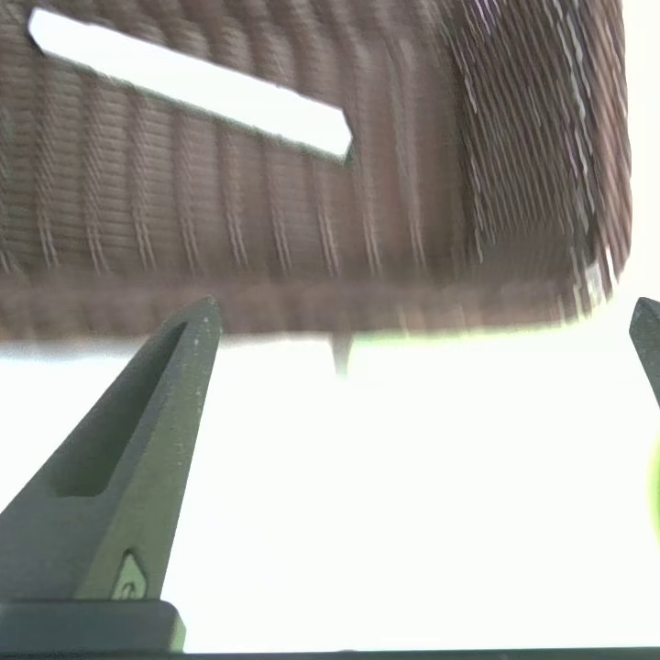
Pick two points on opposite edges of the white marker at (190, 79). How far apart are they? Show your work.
Actual size ≈ 2.6 cm
Edges: (181, 106), (198, 59)
Size in the image = sqrt((198 - 181)^2 + (106 - 59)^2) = 50 px
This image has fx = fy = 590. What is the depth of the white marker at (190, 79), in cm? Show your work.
Distance from the camera = focal length * actual size / size in the image = 590 * 2.6 / 50 = 30.7 cm
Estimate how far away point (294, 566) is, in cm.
27.8
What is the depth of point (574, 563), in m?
0.293
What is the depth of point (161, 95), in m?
0.292
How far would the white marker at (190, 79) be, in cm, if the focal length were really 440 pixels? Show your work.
Distance from the camera = focal length * actual size / size in the image = 440 * 2.6 / 50 = 22.9 cm
